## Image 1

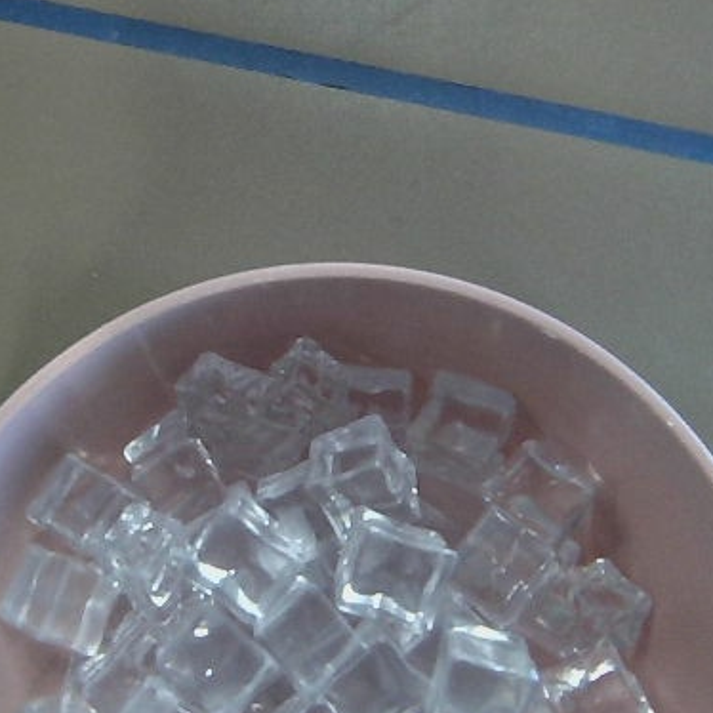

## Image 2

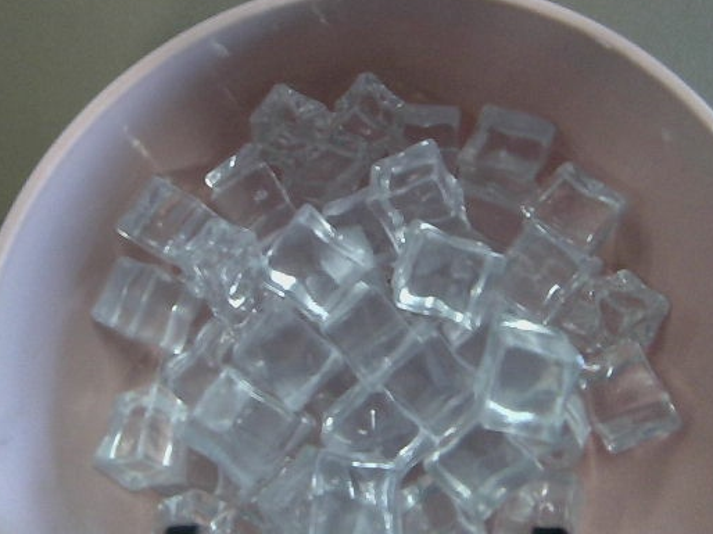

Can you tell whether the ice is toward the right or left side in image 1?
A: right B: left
B
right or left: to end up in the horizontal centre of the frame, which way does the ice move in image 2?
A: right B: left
B
